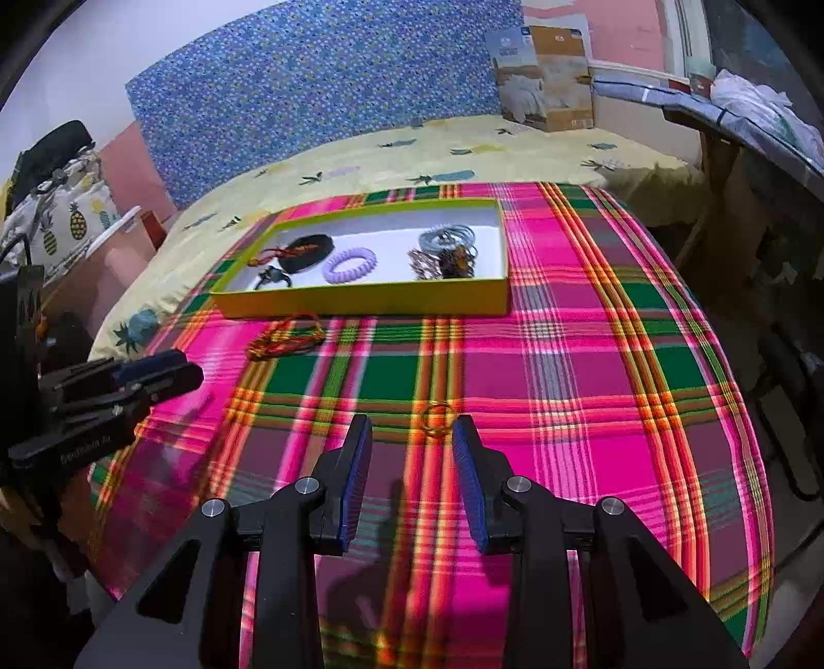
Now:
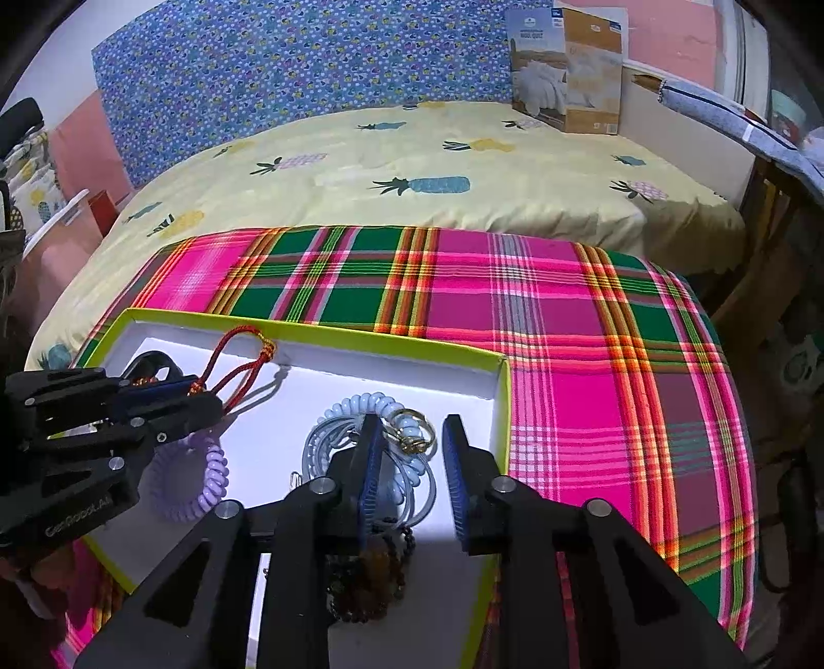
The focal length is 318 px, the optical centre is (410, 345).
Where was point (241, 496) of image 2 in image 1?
[385, 265]
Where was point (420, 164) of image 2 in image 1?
[436, 166]
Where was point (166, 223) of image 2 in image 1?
[234, 221]
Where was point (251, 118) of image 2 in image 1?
[282, 145]
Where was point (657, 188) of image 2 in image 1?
[622, 161]
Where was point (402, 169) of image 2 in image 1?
[424, 170]
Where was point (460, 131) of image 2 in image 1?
[462, 141]
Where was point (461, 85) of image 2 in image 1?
[457, 103]
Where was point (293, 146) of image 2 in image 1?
[328, 164]
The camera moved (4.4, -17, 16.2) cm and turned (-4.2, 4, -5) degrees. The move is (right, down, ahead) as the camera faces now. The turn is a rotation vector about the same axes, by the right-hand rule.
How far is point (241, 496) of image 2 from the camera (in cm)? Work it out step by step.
In image 1: (385, 265)
Lens distortion: too large to triangulate
Estimated depth ~ 12.2 cm
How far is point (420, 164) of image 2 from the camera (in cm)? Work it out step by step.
In image 1: (436, 166)
Lens distortion: too large to triangulate
Estimated depth ~ 56.5 cm
